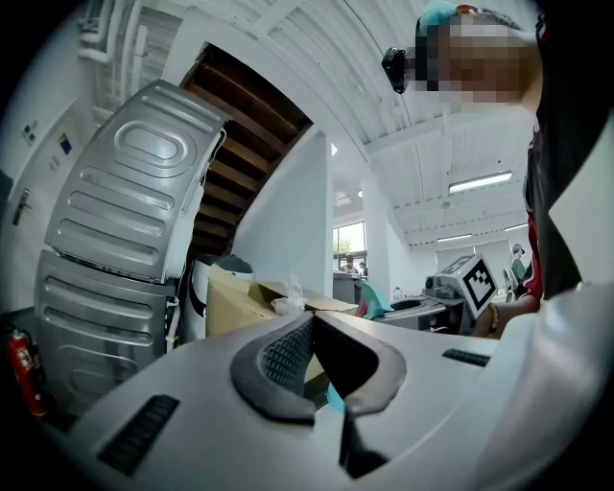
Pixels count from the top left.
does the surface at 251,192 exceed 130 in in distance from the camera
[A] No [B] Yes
A
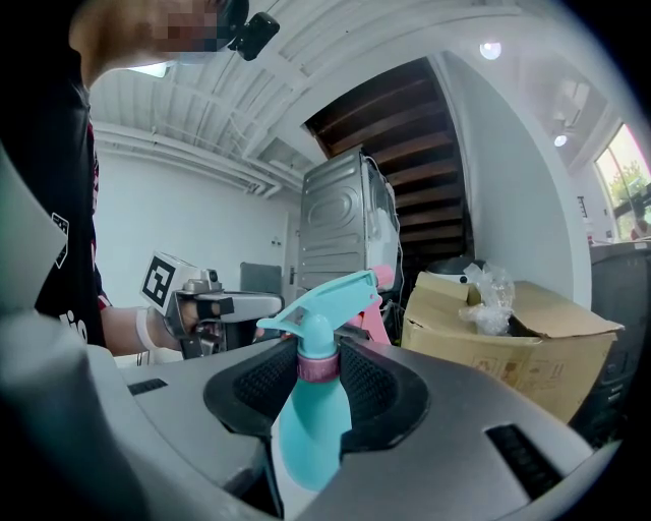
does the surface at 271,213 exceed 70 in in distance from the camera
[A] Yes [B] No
A
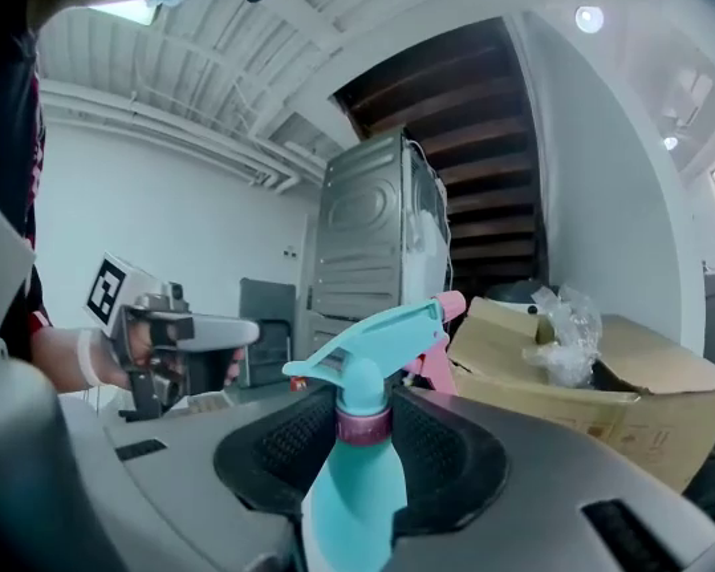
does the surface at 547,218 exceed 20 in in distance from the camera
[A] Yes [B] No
A
